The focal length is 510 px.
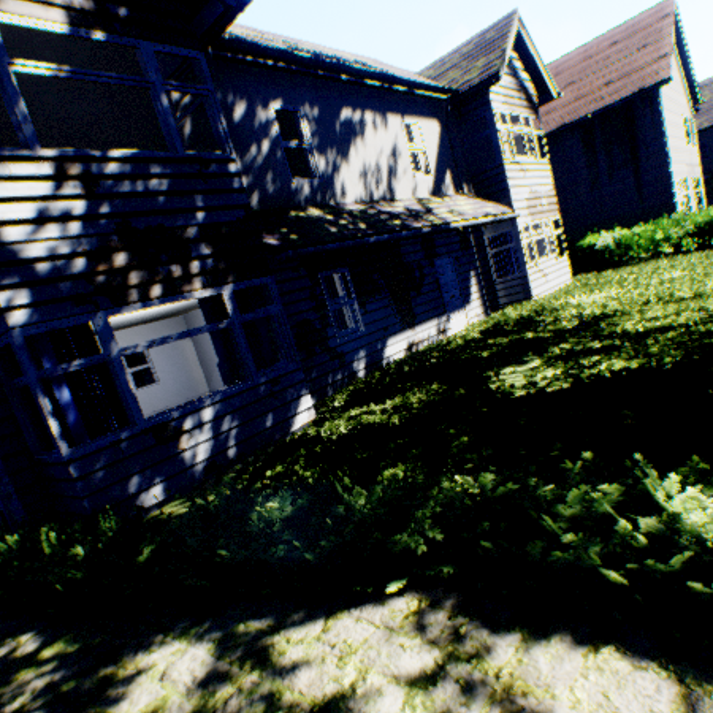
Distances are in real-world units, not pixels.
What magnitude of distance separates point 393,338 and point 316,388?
318 cm

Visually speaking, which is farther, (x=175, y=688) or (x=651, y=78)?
(x=651, y=78)

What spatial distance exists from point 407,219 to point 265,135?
3.75 meters

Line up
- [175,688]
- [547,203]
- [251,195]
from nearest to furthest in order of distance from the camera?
[175,688]
[251,195]
[547,203]

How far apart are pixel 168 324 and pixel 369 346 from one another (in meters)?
10.3

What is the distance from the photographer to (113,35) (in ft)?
23.7

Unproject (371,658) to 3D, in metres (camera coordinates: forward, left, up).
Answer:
(3.20, -0.10, -2.03)

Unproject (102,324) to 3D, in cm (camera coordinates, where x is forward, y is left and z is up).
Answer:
(635, 325, 39)

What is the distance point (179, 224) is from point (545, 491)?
615 centimetres

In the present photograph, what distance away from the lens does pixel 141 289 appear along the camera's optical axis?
687 centimetres

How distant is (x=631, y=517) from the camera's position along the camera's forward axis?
3.56m

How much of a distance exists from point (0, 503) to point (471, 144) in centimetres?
2088

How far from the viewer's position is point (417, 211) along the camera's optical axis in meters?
13.5

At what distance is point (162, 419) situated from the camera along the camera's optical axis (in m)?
6.72

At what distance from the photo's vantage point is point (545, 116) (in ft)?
94.6

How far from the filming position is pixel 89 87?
15272 mm

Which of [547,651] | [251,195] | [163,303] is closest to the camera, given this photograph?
[547,651]

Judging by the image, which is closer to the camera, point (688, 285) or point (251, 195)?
point (251, 195)

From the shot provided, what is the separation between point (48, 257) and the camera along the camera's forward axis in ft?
19.8

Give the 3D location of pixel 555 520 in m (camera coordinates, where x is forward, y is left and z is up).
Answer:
(3.66, -1.44, -1.21)

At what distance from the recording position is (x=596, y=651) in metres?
2.96

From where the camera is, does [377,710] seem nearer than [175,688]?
Yes

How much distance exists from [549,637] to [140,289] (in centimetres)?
620
